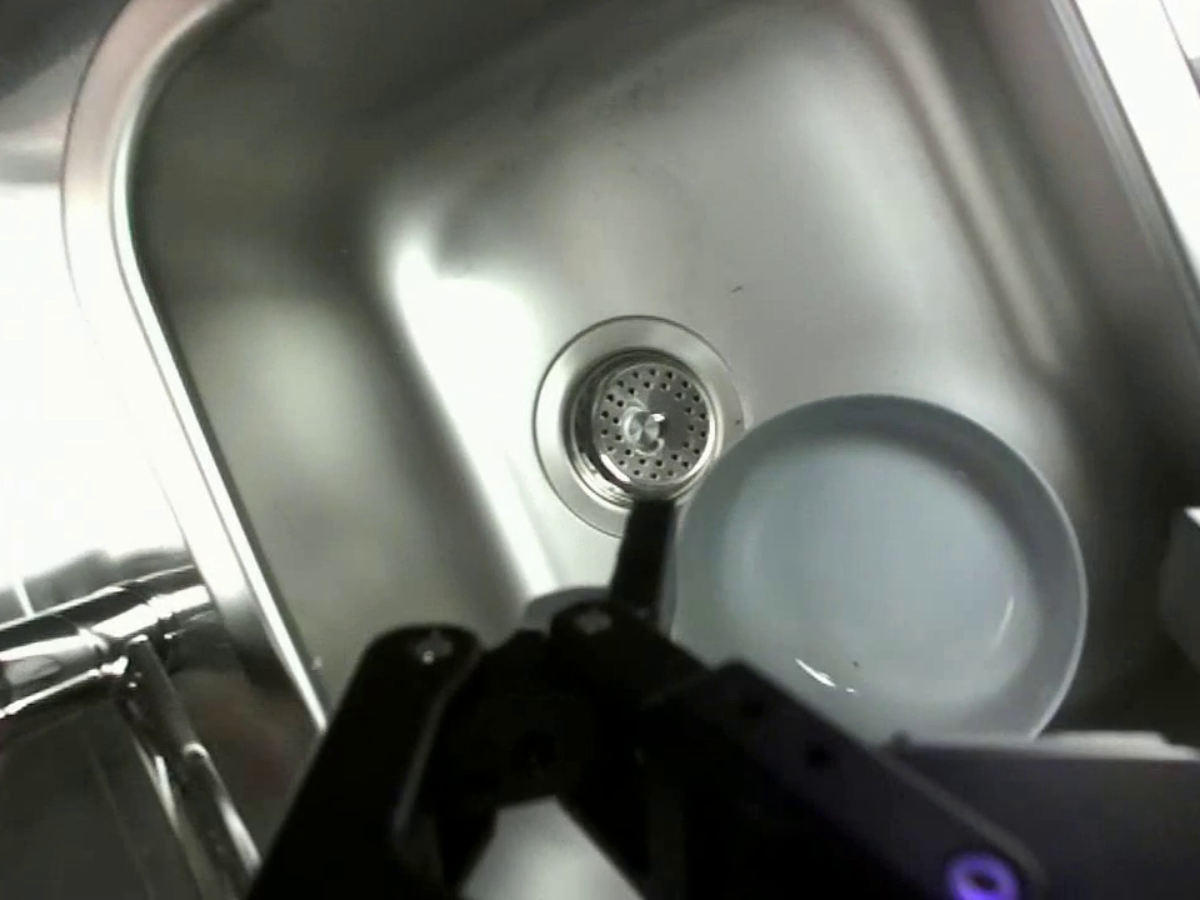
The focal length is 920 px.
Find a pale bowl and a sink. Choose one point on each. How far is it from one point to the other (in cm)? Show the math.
Pale bowl: pixel (880, 564), depth ≈ 43.5 cm
Sink: pixel (824, 213), depth ≈ 44.3 cm
Difference in the image plane ≈ 17.1 cm
Depth difference = 44.3 − 43.5 = 0.8 cm
Total distance = √(difference in the image plane² + depth difference²) = √(17.1² + 0.8²) = 17.1 cm
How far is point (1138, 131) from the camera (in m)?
0.30
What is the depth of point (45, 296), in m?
0.42
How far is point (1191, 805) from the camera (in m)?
0.09
